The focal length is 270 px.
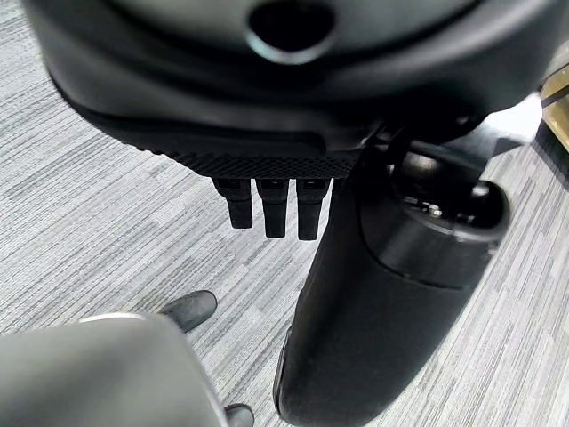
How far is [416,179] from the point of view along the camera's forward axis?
2.07 inches

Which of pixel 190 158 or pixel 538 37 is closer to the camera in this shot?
pixel 538 37

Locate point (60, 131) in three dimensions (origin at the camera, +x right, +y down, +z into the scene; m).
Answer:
(-0.484, -0.189, 0.546)

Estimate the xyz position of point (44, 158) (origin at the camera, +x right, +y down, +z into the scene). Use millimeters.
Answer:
(-499, -129, 529)

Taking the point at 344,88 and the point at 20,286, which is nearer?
the point at 344,88

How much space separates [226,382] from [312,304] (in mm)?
580

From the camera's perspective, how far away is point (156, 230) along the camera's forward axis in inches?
22.22

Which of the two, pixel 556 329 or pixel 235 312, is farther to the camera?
pixel 556 329

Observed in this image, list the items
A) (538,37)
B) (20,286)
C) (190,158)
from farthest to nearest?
(20,286)
(190,158)
(538,37)

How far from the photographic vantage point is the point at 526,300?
0.91 m

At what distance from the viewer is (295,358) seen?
0.07m

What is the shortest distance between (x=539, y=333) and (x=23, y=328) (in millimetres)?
1373

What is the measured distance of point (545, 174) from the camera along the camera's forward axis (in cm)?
115.2

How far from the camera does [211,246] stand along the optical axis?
1.940 feet

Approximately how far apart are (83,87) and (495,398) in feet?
3.44

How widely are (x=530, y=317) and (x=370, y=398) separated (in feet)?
3.78

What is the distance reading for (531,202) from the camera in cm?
106.0

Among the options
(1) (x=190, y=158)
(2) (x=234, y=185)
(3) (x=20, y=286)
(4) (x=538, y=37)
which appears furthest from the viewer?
(3) (x=20, y=286)

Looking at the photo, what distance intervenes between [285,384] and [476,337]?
0.90 m

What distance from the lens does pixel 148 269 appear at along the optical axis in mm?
545

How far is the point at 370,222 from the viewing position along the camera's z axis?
53mm

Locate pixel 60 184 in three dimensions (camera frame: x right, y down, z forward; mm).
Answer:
(-468, -78, 529)
